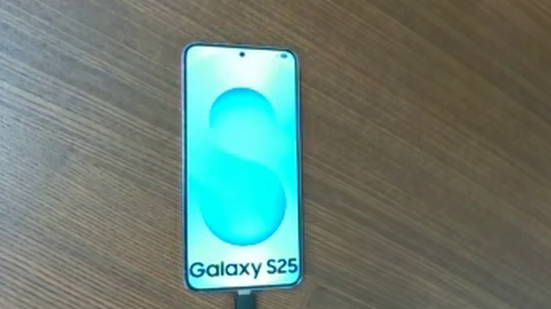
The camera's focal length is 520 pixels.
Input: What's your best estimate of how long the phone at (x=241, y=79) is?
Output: 148 mm.
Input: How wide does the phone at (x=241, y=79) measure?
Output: 71 mm.
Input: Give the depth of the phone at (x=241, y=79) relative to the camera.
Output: 321 mm.
